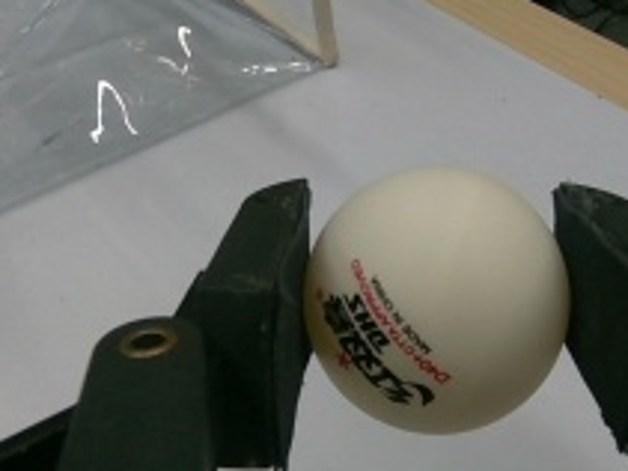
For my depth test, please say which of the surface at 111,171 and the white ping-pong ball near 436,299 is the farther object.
surface at 111,171
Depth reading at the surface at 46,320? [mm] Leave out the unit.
266
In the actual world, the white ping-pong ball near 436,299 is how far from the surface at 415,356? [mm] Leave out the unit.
8
